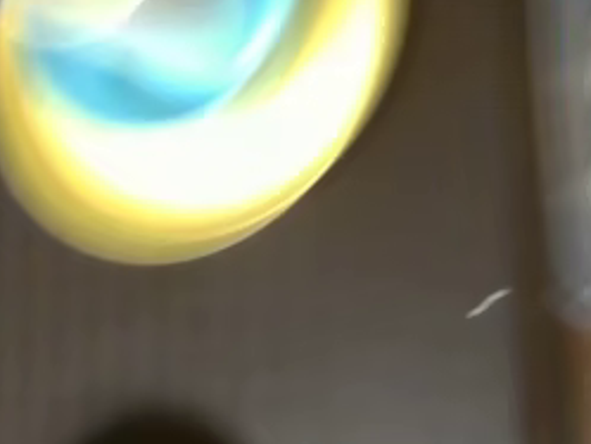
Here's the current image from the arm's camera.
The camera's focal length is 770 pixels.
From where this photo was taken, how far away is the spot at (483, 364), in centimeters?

27.8 cm

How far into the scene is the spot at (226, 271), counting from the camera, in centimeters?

31.7 cm

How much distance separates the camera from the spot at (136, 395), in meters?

0.323 m

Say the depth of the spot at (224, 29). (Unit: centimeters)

29.5 cm

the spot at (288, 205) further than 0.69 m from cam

no

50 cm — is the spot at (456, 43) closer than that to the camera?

yes

